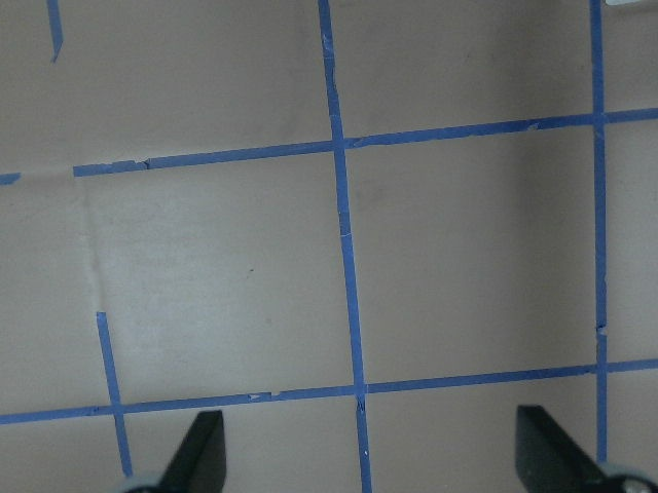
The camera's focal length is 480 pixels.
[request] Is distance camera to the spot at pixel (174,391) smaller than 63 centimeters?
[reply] Yes
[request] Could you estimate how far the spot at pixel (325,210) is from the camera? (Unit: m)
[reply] 0.45 meters
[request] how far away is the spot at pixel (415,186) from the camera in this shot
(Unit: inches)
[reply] 18 inches
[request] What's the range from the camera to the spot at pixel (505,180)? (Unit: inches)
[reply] 17 inches
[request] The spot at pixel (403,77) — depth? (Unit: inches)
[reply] 17 inches
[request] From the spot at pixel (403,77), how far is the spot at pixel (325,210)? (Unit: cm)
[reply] 14 centimeters
